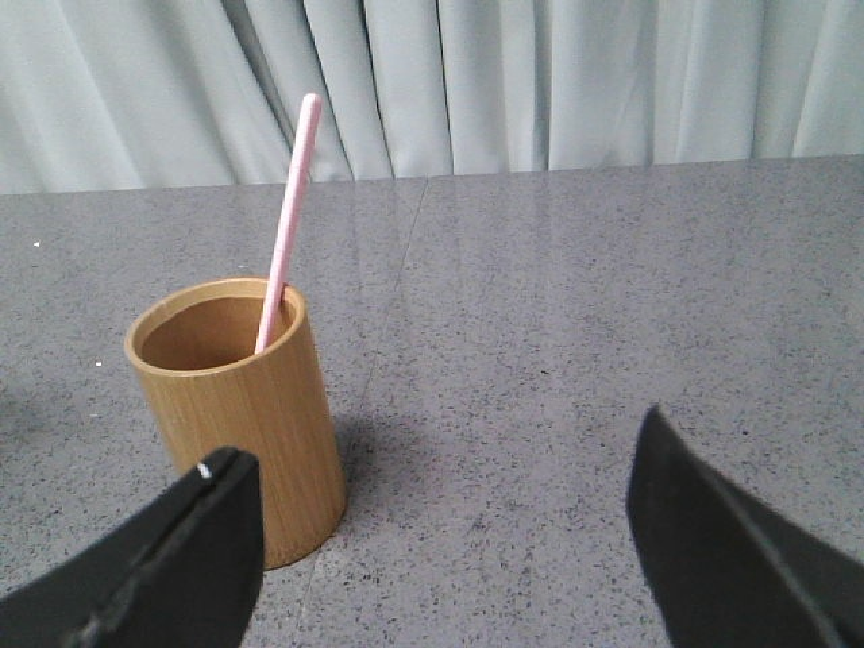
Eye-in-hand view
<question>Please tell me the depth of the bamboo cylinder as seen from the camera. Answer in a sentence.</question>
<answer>It's 28.2 cm away.</answer>
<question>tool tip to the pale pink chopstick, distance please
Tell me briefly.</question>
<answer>Around 24.1 cm, I'd say.</answer>
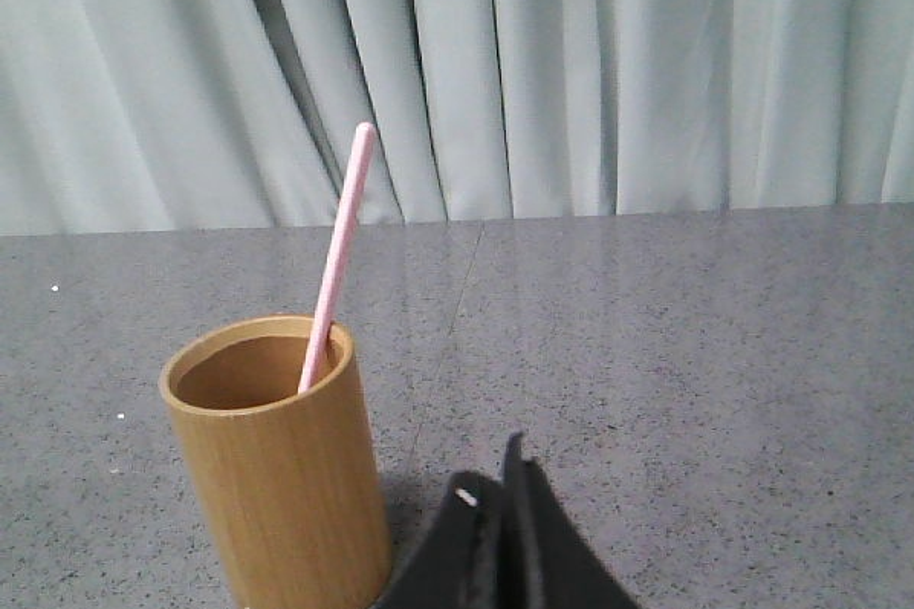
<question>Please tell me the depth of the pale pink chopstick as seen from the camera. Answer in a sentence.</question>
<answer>It's 34.2 cm away.</answer>
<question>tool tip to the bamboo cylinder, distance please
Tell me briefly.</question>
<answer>Around 20.8 cm, I'd say.</answer>
